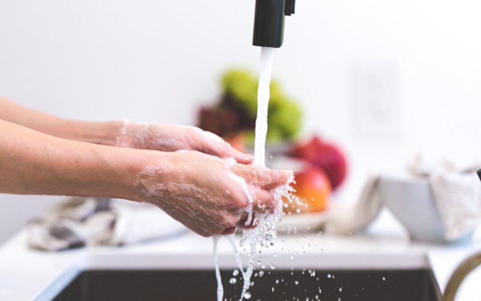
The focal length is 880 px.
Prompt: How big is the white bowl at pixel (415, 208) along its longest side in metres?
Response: 0.17 m.

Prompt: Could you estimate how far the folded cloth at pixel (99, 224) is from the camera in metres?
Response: 1.43 m.

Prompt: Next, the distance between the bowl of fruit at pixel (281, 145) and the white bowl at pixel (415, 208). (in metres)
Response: 0.43 m.

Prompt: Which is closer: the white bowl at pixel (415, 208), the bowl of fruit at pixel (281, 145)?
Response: The white bowl.

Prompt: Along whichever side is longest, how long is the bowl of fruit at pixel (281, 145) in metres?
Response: 0.34 m.

